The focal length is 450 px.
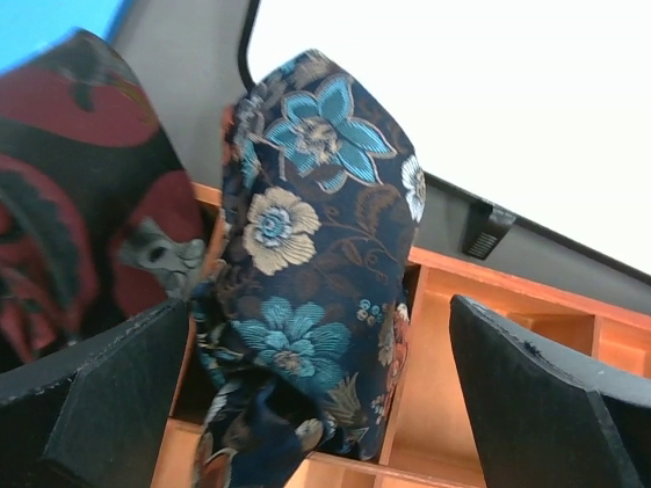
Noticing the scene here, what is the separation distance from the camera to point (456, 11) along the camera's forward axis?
0.180m

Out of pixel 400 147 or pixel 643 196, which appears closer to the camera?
pixel 400 147

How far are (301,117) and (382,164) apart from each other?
0.028 metres

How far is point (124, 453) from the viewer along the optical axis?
0.102 metres

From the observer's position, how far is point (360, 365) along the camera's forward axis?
13.0cm

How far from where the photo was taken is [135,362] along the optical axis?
108 mm

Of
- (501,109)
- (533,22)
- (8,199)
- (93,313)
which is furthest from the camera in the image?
(501,109)

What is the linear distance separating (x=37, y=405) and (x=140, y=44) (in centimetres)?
21.5

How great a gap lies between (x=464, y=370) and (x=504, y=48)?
0.131 m

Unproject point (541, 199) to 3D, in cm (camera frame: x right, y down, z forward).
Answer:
(10.6, -2.2, 22.5)

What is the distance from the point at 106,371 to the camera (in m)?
0.093

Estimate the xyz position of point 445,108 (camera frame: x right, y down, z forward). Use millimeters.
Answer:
(54, -61, 206)

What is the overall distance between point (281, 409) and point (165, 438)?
11.2 cm

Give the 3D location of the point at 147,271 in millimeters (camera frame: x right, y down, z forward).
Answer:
(-60, 9, 150)

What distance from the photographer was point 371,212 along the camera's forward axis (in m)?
0.129

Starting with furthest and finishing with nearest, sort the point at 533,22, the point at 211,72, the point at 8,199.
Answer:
1. the point at 211,72
2. the point at 533,22
3. the point at 8,199

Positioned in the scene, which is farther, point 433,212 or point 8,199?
point 433,212

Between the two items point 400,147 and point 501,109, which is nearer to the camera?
point 400,147

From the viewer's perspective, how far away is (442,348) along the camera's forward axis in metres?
0.227

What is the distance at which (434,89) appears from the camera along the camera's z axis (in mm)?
202

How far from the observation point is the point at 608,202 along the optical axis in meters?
0.219

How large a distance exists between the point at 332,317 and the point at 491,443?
0.051 meters

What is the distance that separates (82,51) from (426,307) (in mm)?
182
